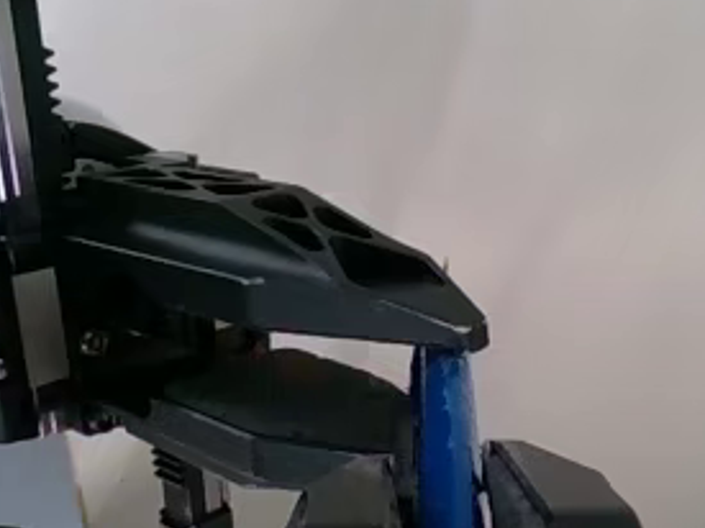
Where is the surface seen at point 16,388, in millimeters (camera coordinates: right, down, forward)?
(-53, 20, 162)

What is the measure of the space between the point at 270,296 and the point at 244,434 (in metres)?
0.02

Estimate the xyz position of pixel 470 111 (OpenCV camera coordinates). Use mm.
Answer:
(30, -38, 260)

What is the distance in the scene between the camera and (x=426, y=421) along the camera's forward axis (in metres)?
0.10

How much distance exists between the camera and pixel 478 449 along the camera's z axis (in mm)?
99

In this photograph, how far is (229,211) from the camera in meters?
0.14

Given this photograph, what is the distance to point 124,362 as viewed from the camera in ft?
0.55

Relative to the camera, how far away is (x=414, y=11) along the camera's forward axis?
29.5 centimetres

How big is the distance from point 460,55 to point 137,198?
139mm

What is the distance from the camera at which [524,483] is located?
8.3 cm

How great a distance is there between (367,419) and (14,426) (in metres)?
0.06

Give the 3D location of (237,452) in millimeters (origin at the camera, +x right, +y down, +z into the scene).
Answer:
(-17, 28, 147)

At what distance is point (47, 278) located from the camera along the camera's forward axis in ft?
0.53

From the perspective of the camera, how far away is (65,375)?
16.7cm

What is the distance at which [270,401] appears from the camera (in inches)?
6.01
